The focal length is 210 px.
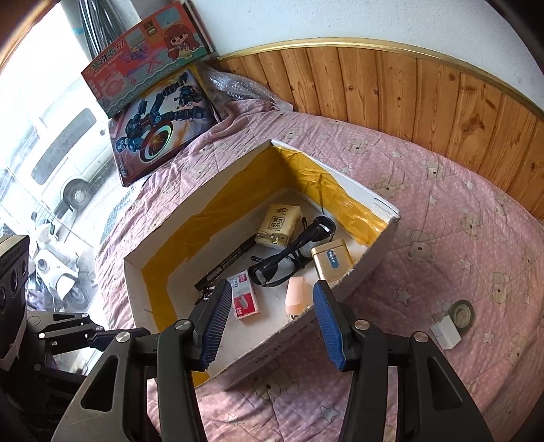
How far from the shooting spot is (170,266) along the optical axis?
1.092 ft

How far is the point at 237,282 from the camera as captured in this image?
30.6 centimetres

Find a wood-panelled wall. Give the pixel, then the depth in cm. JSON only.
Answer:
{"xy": [425, 92], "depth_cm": 26.1}

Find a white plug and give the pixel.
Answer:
[445, 332]

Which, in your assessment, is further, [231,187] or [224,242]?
[224,242]

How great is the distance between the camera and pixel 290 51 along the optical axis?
15.65 inches

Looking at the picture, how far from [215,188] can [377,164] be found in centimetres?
31.6

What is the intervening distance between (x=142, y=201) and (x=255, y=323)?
51.5 cm

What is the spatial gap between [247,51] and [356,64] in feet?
1.190

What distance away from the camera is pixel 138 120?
1.922 ft

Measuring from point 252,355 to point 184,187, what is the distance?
1.551ft

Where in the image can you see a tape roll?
(460,313)

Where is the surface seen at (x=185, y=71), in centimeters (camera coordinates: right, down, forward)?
(-32.0, -59.0, 55.8)

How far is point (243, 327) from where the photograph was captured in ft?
0.921

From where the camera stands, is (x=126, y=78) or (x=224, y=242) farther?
(x=126, y=78)

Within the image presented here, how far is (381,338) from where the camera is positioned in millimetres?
66

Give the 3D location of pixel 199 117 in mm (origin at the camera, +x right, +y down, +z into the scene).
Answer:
(-241, -373, 592)

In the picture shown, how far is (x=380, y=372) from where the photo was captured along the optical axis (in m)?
0.050

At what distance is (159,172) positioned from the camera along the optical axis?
597 mm

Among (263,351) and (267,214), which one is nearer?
(263,351)
